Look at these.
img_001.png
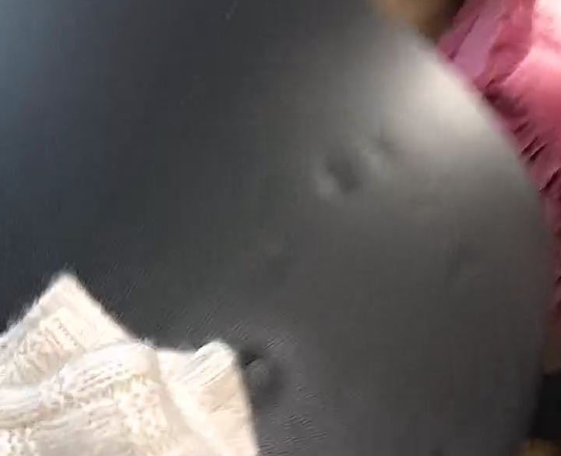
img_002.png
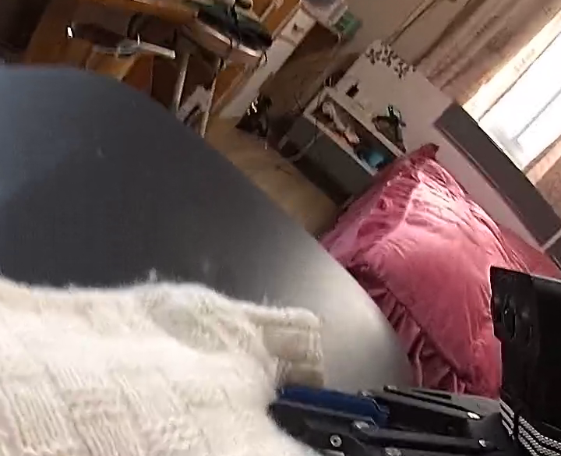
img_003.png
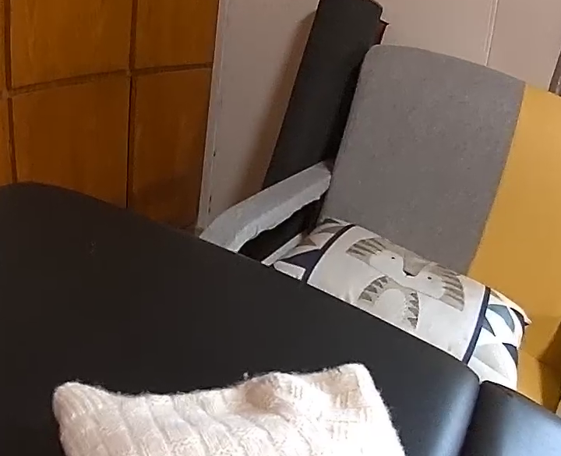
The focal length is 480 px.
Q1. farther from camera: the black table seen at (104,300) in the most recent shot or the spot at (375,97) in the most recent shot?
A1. spot at (375,97) in the most recent shot

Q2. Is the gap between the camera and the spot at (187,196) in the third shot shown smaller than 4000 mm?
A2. yes

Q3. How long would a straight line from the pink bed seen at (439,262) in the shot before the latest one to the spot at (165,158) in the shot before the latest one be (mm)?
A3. 578

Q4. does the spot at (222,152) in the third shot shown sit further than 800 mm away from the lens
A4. yes

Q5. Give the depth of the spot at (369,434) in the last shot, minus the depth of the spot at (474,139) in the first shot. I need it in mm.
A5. -95

